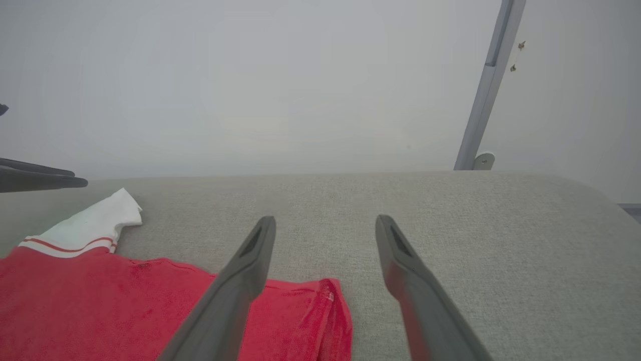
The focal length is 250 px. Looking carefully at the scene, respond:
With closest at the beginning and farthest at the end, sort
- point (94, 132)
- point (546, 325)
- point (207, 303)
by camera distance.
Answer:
point (207, 303), point (546, 325), point (94, 132)

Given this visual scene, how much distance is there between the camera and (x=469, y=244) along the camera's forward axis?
0.835ft

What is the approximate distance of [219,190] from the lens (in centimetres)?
37.4

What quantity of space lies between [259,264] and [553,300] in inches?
10.52

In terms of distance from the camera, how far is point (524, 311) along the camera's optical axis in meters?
0.20

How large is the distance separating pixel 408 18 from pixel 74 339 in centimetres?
56.6

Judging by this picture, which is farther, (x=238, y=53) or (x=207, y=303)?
(x=238, y=53)

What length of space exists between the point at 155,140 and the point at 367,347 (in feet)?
1.98

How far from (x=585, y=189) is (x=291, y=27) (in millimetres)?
506

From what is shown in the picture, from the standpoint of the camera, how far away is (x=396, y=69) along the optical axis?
0.44 m

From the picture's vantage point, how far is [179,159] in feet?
1.94

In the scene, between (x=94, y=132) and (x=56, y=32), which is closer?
(x=56, y=32)

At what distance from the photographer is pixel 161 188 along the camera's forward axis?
40.0cm

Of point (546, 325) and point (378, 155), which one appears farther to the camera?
point (378, 155)

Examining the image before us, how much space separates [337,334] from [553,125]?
653 millimetres

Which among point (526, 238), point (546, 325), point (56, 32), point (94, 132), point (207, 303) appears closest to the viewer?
point (207, 303)

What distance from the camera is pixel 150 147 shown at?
1.888ft

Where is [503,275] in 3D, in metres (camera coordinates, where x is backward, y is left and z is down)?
(-0.226, -0.173, 0.090)

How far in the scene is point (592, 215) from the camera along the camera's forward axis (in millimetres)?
282

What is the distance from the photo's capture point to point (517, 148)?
22.26 inches

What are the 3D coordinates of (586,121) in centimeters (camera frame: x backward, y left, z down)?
(-51.3, -59.1, -12.9)

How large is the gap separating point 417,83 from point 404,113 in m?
0.06

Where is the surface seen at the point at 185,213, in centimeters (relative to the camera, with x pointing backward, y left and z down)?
(-33.6, 18.5, 4.6)
